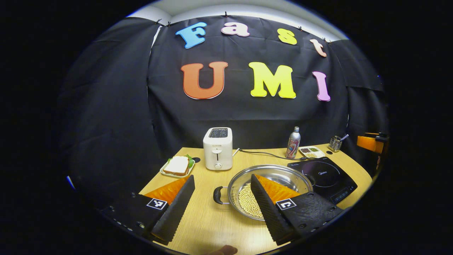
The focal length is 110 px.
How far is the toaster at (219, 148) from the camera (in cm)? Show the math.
Real size ~ 10.8 cm
Opposite edges: (203, 149), (232, 148)
Size in pixels = sqrt((232 - 203)**2 + (149 - 148)**2) = 29 px
Depth = focal length * real size / size in pixels = 110 * 10.8 / 29 = 41.0 cm
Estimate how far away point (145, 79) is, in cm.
53.1
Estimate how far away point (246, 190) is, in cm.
31.4
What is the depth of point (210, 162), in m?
0.434
